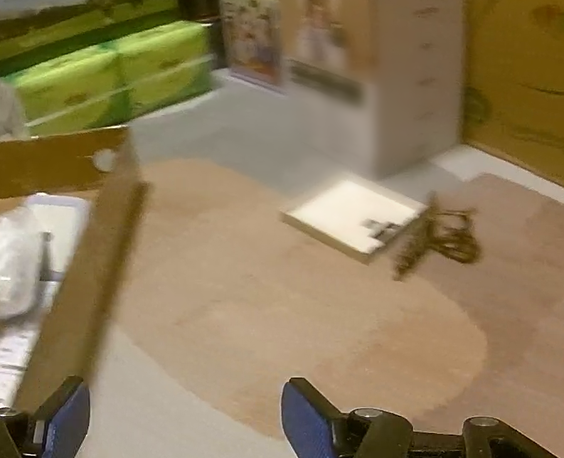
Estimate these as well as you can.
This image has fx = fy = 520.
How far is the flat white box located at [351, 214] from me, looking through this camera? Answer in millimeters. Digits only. 435
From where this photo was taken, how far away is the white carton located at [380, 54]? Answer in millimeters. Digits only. 418
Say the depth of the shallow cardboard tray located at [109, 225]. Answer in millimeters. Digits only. 383
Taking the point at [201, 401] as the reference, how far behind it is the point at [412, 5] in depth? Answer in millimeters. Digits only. 128
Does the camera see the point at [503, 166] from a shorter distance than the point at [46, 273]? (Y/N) N
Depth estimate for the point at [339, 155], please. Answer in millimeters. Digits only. 507
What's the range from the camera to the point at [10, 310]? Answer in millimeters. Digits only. 297
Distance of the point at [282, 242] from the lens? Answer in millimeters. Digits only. 411
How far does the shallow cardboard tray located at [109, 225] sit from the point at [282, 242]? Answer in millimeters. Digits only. 132
